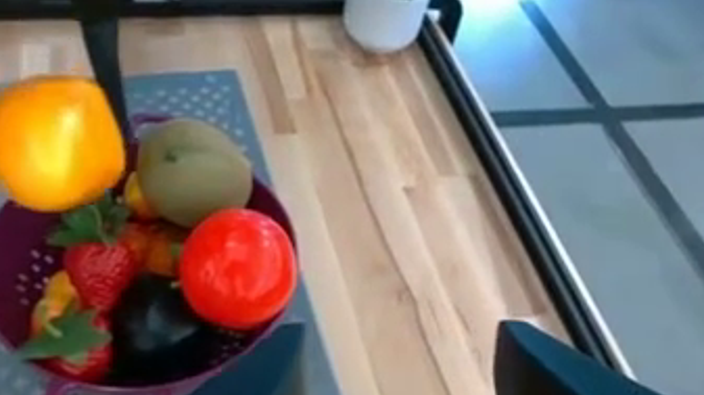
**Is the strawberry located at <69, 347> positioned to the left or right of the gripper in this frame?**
left

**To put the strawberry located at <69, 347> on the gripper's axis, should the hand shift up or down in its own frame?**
down

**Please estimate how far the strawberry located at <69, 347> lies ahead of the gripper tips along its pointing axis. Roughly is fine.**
0.16 m

